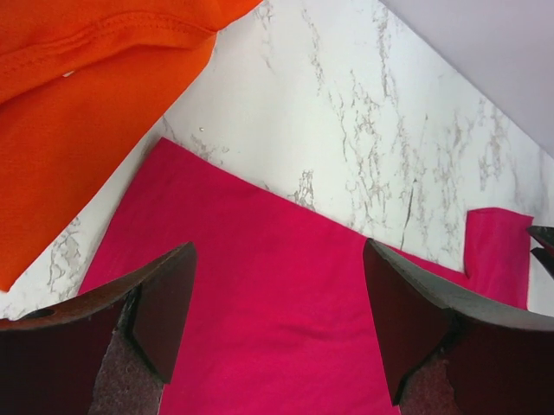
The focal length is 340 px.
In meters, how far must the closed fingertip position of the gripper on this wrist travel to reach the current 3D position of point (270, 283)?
0.162

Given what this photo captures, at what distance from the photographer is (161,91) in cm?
17.4

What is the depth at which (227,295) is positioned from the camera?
28.3 cm

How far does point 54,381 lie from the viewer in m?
0.060

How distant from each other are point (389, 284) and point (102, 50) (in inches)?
5.97

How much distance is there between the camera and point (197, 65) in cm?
18.7

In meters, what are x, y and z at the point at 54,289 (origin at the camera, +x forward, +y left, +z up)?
(0.221, 0.149, -0.053)

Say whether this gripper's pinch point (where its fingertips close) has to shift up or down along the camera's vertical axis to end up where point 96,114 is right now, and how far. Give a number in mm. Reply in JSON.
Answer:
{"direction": "up", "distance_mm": 61}

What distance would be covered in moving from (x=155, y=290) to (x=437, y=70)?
1.506 ft

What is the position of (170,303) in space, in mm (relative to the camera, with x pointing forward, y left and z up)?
(115, 38, -32)

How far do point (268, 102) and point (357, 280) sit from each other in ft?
0.660

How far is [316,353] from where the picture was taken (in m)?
0.328

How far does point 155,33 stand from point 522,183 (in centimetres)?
61.2

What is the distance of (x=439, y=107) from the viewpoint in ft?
1.435

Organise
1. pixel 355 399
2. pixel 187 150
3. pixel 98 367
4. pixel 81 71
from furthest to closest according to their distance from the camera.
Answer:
1. pixel 355 399
2. pixel 187 150
3. pixel 81 71
4. pixel 98 367

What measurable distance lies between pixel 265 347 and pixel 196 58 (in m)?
0.238

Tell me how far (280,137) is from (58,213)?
20.3 centimetres

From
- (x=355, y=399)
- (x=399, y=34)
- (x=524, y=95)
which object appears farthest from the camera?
(x=524, y=95)

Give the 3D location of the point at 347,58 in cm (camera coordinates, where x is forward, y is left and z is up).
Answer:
(35.4, -6.9, 15.8)

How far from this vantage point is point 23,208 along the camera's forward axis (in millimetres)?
138

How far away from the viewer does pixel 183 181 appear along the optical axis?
0.263 meters

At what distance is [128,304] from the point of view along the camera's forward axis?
0.085 meters

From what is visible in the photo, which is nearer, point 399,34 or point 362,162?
point 362,162

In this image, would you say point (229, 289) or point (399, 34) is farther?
point (399, 34)

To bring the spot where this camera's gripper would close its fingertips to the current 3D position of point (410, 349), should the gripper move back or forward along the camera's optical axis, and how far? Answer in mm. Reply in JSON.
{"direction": "back", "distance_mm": 53}

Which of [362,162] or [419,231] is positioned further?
[419,231]

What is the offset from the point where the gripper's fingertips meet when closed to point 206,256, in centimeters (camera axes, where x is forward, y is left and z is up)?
(12.4, 5.9, -2.0)
